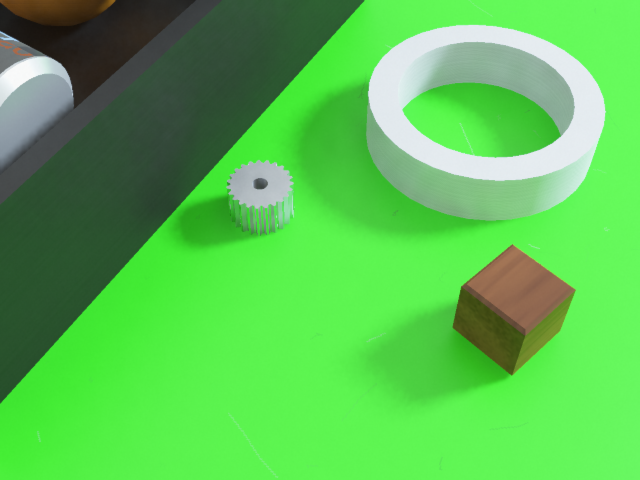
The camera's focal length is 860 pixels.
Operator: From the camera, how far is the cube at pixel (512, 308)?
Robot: 293 millimeters.
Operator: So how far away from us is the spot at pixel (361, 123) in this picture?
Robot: 395 millimeters.
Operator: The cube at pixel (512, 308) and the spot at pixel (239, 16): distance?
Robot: 159 millimeters.
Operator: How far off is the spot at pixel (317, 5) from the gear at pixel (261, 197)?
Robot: 117 millimeters.
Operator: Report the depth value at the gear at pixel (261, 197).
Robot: 342 millimeters.
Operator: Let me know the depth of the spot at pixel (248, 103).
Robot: 382 millimeters.
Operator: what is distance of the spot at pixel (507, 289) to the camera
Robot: 299 millimeters.
